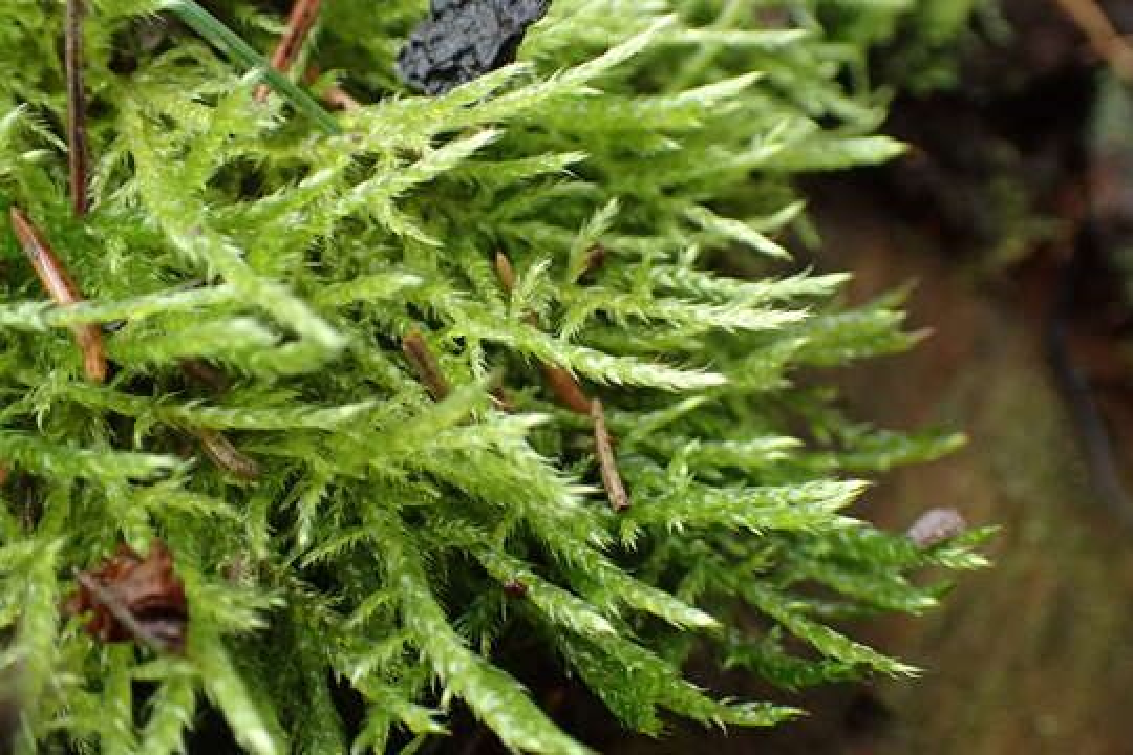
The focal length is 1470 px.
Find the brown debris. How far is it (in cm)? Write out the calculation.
Location: (61, 292)
Endpoints: (15, 208), (105, 378)
Span in the image = √((105 − 15)² + (378 − 208)²) = 192 px
Actual span ≈ 1.1 cm
Distance from the camera = focal length × actual span / span in the image = 1470 × 1.1 / 192 = 8.4 cm
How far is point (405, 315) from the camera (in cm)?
8.9
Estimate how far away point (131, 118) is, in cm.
9.0
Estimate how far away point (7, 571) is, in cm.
8.0
